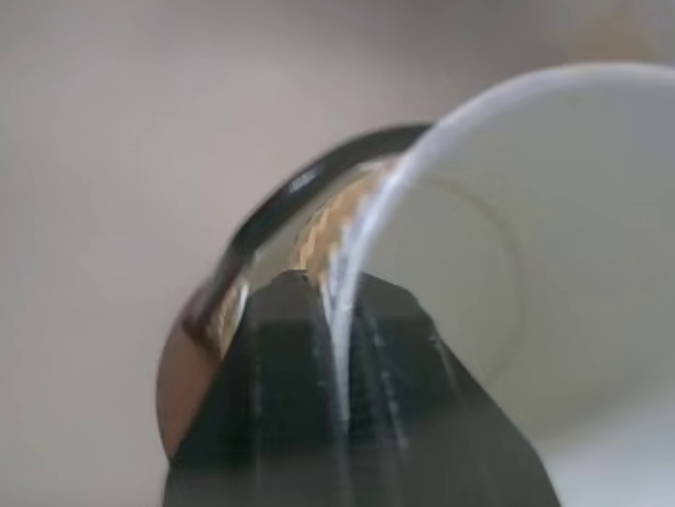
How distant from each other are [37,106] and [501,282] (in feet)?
0.615

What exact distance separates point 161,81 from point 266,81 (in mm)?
40

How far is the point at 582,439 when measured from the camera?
0.131 m

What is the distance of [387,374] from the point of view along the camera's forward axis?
0.070 m

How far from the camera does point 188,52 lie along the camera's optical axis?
0.281 metres

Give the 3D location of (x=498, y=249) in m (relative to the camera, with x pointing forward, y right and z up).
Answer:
(0.143, 0.029, 0.001)

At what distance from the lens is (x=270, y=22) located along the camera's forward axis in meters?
0.293

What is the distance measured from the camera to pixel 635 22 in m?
0.275

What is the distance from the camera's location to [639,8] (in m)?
0.271

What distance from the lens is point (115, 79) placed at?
0.270 metres

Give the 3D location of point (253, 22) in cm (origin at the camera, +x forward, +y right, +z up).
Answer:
(29.1, -3.3, 9.1)

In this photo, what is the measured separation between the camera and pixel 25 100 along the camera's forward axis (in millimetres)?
259

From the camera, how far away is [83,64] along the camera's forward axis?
26.8 centimetres

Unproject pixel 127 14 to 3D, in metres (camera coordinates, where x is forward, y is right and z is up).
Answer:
(0.277, -0.080, 0.091)
